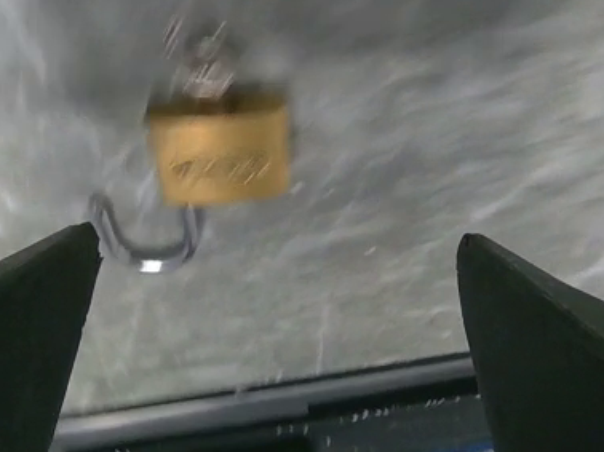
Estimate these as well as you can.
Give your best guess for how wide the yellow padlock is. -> Something like 36 mm.
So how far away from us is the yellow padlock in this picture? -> The camera is 169 mm from the yellow padlock.
